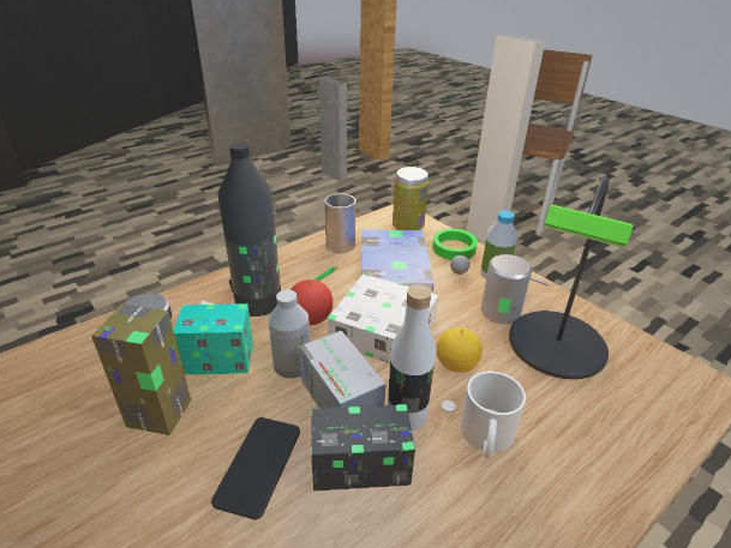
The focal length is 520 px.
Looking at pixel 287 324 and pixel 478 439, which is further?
pixel 287 324

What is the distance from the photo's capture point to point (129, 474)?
0.68m

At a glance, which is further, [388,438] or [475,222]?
[475,222]

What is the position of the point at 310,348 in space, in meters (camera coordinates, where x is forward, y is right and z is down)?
(0.773, -0.083, 0.112)

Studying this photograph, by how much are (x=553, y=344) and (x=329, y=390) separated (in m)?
0.41

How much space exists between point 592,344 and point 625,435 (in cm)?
17.4

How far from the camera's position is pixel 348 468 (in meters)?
0.65

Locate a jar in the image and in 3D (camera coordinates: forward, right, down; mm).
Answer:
(409, 199), at (1156, 100, -166)

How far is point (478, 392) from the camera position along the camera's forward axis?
75.7 cm

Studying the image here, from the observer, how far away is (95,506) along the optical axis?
64.4 centimetres

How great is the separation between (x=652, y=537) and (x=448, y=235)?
1.07 m

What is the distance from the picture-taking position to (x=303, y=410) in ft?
2.54

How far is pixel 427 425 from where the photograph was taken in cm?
75.8

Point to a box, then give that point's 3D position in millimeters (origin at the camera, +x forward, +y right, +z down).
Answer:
(214, 338), at (787, -231, 99)

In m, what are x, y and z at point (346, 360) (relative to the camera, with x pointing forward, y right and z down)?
(0.754, -0.028, 0.126)

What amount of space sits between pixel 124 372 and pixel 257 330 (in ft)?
0.92

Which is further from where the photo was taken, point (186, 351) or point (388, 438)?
point (186, 351)

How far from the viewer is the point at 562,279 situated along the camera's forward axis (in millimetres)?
2472

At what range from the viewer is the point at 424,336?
66.2 cm

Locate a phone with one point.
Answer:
(256, 469)
